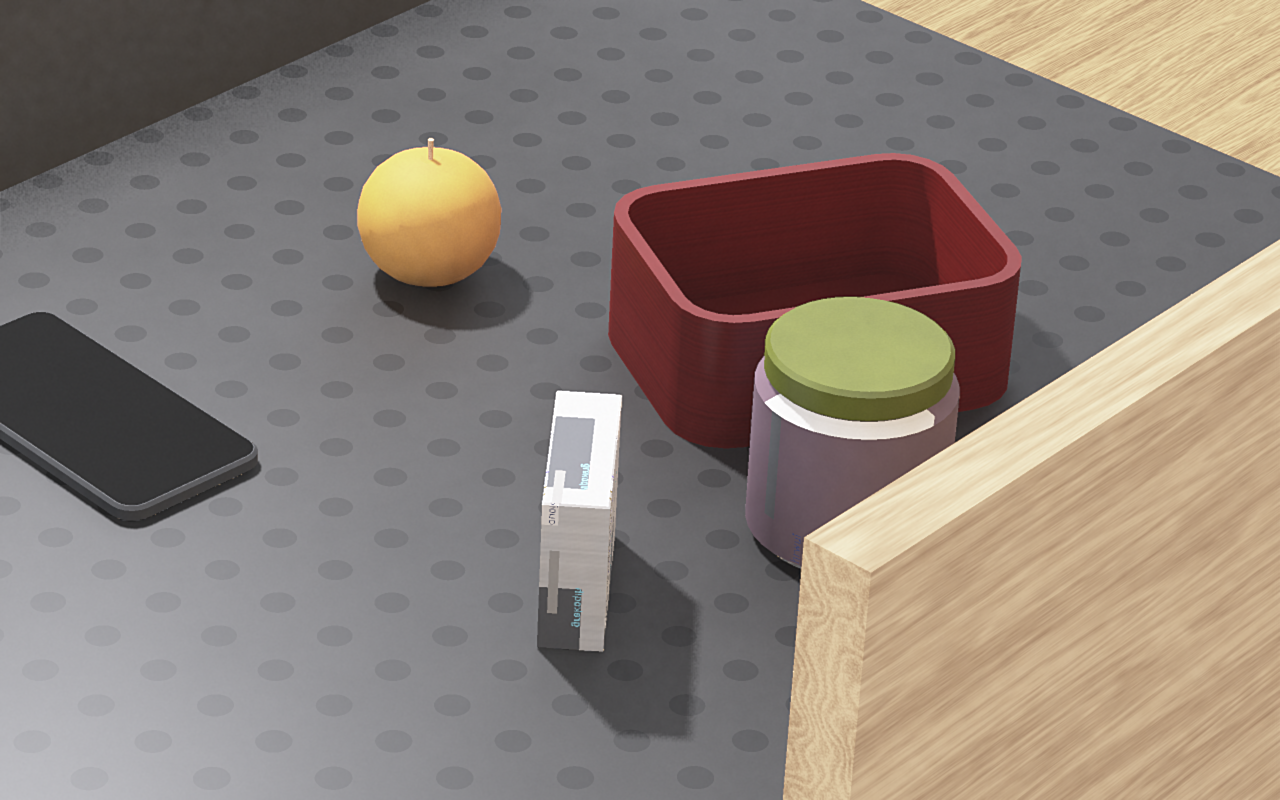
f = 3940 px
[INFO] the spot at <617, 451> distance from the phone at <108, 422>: 0.24 meters.
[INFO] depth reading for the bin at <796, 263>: 1.87 meters.
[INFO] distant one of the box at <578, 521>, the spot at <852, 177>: The spot at <852, 177>.
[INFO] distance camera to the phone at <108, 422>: 1.74 meters.
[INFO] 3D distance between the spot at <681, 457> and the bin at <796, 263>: 0.16 meters.
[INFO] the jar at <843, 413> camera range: 1.63 meters.
